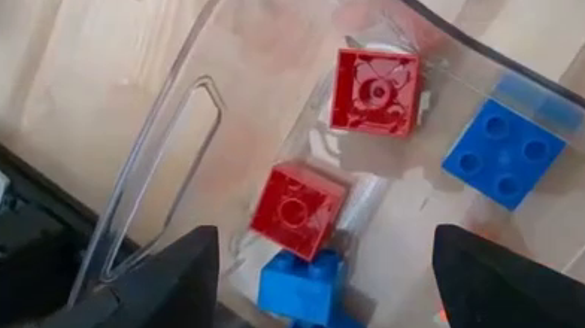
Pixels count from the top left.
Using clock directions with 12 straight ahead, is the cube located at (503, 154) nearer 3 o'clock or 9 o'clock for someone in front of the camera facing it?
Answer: 9 o'clock
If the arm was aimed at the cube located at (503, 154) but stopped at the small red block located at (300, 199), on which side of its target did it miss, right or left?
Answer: left
